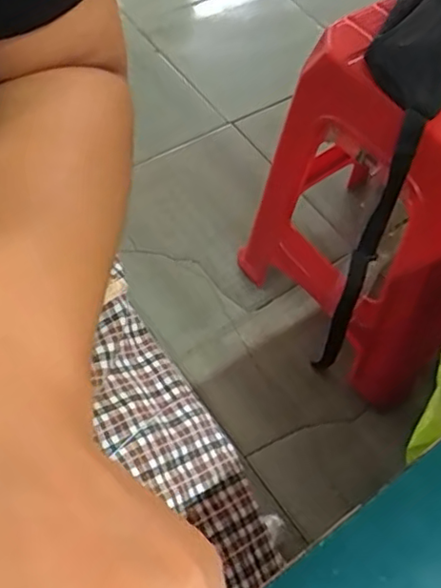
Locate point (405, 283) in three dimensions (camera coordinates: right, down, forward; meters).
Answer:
(0.243, -0.014, 0.796)

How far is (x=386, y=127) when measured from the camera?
661mm

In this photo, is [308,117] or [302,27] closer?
[308,117]

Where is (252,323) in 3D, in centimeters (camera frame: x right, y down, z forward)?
(5.7, 4.9, 105.7)

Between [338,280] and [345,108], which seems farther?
[338,280]

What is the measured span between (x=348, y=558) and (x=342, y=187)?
1.056m

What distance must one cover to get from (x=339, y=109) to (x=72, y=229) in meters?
0.564

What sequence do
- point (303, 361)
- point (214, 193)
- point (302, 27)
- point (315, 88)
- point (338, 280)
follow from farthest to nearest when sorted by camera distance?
1. point (302, 27)
2. point (214, 193)
3. point (303, 361)
4. point (338, 280)
5. point (315, 88)

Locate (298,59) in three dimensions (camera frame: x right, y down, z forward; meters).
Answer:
(0.197, -0.589, 1.517)

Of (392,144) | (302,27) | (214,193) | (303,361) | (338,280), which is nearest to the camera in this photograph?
(392,144)

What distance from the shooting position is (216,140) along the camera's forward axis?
1305 millimetres

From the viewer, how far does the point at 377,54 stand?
63.6 centimetres

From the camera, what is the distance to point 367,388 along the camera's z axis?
0.988 m

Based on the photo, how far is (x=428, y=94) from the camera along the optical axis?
0.594m

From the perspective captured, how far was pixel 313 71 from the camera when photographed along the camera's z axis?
0.740 m

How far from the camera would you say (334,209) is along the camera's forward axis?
118.6 cm

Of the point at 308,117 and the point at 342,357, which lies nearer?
the point at 308,117

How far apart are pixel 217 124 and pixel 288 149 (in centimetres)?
50.3

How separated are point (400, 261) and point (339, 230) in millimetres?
427

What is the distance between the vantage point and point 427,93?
23.36 inches

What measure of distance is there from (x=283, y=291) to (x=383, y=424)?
275 mm

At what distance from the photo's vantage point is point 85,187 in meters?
0.240

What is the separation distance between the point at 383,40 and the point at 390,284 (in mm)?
305
